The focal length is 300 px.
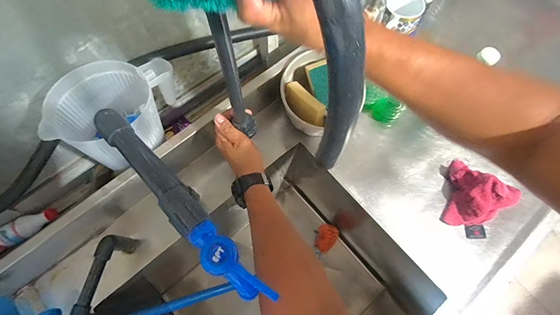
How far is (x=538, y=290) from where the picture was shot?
1.309 meters

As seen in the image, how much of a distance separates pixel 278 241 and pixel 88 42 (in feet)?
1.354

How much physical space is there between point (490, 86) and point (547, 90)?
4.9 cm

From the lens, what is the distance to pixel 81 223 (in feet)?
1.949

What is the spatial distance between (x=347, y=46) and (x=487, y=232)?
25.66 inches

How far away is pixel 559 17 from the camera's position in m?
0.816

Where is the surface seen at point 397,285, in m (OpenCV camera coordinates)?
(0.339, 0.370, 0.875)

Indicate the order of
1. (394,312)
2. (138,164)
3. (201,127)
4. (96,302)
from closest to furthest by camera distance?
(138,164) < (201,127) < (96,302) < (394,312)

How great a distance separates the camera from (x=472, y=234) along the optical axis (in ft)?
2.007

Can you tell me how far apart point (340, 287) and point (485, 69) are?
0.757 m

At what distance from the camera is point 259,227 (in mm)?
443

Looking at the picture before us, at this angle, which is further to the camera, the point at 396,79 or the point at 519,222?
the point at 519,222

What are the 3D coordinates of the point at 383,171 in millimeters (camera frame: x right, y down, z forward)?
(227, 32, 666)

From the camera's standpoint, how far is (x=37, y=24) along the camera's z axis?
402 millimetres

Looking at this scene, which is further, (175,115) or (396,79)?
(175,115)

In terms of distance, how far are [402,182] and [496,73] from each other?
14.71 inches

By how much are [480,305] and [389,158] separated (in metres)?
1.148

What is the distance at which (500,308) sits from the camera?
1.323 metres

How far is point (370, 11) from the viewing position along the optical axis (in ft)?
1.803

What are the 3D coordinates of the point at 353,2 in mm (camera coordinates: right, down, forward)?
(34, -71, 139)

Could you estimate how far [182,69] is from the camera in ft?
2.081

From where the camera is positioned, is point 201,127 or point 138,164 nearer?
point 138,164

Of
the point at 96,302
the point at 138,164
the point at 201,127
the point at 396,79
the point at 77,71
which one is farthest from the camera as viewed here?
the point at 96,302
